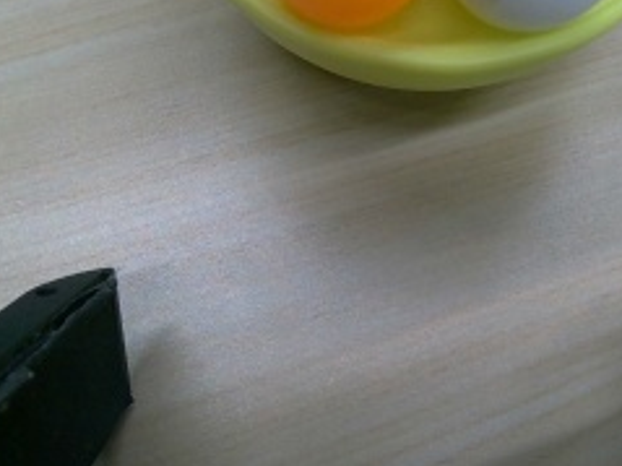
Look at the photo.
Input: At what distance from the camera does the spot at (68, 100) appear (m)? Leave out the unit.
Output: 0.124
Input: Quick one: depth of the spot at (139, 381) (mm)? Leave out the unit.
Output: 100
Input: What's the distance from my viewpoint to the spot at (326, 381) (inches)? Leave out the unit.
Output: 3.8
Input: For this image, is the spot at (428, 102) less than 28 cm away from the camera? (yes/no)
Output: yes
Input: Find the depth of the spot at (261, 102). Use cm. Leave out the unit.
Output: 12.1
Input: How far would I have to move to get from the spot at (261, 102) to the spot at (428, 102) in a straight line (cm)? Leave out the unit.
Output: 3.5
